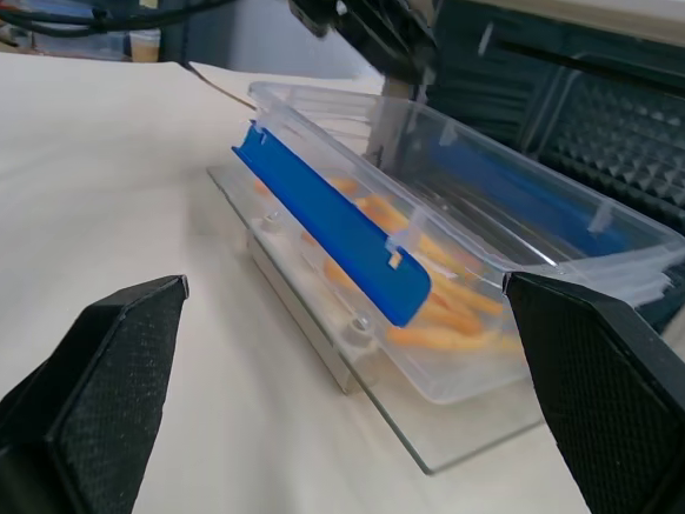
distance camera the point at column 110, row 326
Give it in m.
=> 0.068 m
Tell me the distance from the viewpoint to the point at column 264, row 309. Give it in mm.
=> 251 mm
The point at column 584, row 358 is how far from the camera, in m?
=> 0.073 m
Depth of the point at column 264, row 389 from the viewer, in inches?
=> 8.1 in
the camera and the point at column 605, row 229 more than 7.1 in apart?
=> Yep
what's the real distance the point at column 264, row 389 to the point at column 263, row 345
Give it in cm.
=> 2.7 cm
